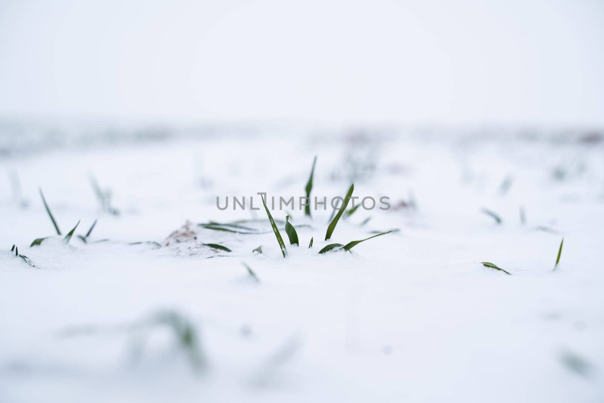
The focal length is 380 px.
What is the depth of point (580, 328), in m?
0.186
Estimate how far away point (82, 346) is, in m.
0.165
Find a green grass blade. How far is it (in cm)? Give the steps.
Location: (275, 229)
Opposite edges: (260, 194), (285, 255)
Apparent span = sqrt((285 - 260)^2 + (255 - 194)^2) = 66 px
True span: about 4.4 cm
Distance = focal length * true span / apparent span = 380 * 4.4 / 66 = 25.3 cm
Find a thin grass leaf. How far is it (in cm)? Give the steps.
Location: (231, 230)
Opposite edges: (197, 224), (269, 232)
Apparent span = sqrt((269 - 197)^2 + (232 - 224)^2) = 72 px
True span: about 5.9 cm
Distance = focal length * true span / apparent span = 380 * 5.9 / 72 = 31.1 cm
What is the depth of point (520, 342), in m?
0.180
